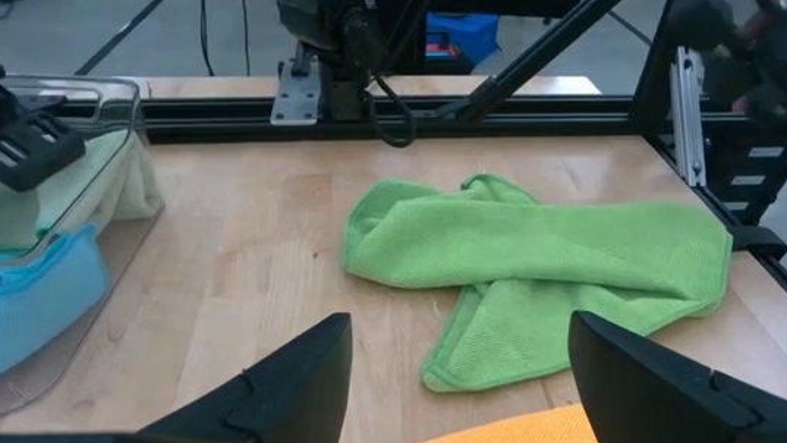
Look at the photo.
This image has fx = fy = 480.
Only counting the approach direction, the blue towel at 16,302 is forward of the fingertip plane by 163 mm.
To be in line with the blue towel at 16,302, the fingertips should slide 258 mm to the left.
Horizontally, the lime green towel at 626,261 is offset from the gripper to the right.
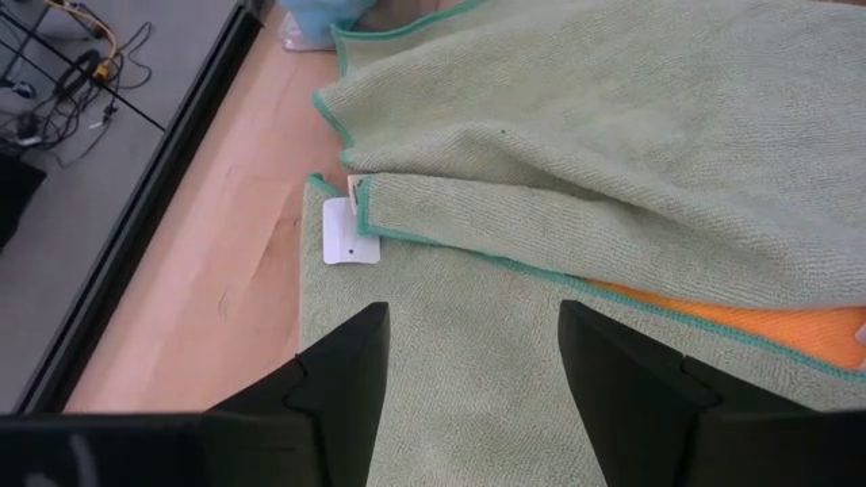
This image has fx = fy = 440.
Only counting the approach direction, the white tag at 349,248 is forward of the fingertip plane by 151 mm.
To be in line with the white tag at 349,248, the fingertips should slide 63 mm to the left.
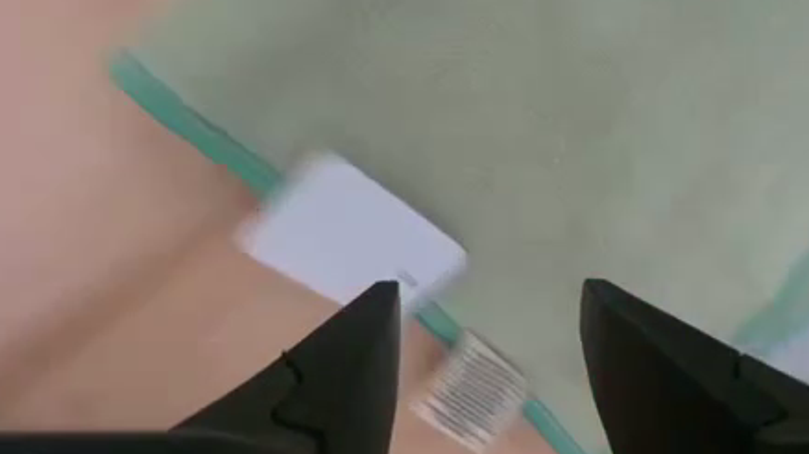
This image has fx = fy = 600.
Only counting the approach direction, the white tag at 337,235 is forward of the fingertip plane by 43 mm.
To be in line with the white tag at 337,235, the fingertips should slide 36 mm to the left.
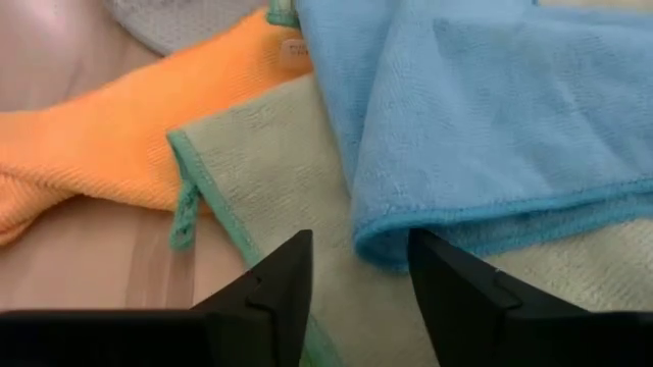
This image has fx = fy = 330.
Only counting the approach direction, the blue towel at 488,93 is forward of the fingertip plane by 39 mm.
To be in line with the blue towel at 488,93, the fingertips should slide 53 mm to the right.
